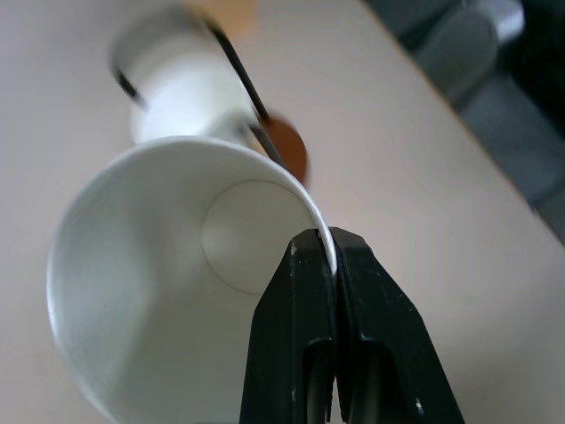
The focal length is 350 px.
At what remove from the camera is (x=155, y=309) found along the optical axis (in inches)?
4.79

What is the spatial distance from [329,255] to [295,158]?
0.21 metres

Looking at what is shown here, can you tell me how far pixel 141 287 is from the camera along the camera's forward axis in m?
0.12

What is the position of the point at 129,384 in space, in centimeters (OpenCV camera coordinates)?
(-3.9, 4.4, 8.9)

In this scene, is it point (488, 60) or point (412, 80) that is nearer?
point (412, 80)

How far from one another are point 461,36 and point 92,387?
48.5 cm

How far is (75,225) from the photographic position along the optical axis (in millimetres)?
85

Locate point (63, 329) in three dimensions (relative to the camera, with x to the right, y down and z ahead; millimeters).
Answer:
(-55, 29, 86)

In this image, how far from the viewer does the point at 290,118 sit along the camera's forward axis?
0.30 m

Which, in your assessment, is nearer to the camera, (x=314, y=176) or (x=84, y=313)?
(x=84, y=313)

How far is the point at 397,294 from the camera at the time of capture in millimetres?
66

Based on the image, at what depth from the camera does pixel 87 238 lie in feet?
0.30

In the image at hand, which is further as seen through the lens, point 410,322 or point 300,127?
point 300,127

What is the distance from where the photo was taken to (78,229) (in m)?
0.09

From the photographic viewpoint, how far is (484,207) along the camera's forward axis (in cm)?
25.6

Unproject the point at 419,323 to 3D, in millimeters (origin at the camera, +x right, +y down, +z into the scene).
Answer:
(24, 20, 62)

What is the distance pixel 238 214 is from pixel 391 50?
0.23m

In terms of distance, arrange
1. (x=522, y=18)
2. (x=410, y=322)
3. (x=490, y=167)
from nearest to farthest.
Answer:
(x=410, y=322)
(x=490, y=167)
(x=522, y=18)

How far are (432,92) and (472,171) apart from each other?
7.4cm

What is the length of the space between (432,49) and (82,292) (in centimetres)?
48.5

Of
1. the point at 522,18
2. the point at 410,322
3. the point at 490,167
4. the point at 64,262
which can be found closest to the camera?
the point at 410,322

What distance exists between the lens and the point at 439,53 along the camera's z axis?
0.44 m

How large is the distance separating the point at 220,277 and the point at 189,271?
0.02 meters
